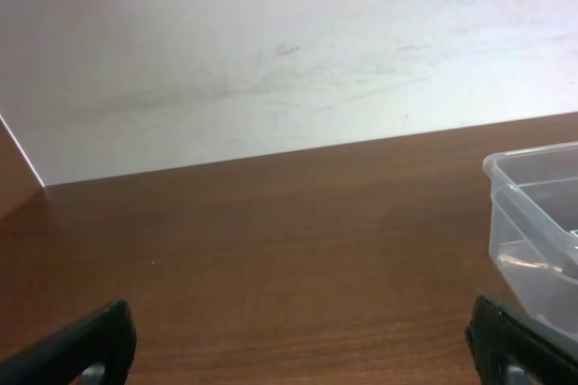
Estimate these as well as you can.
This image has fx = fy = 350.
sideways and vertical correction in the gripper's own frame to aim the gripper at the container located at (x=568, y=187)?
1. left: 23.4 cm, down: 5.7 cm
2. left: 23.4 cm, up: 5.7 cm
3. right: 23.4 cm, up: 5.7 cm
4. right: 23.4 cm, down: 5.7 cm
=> 4
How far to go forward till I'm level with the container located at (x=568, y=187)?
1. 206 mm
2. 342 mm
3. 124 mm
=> 1
